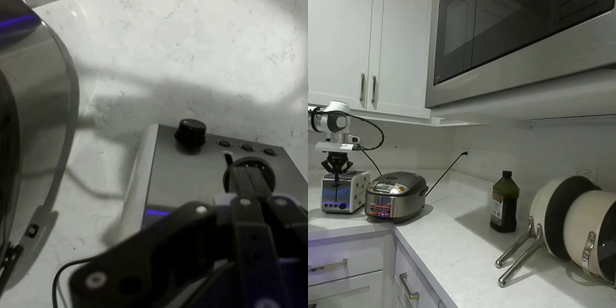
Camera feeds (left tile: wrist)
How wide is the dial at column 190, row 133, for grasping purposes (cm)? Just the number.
2.6
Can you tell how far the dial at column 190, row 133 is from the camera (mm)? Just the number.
279
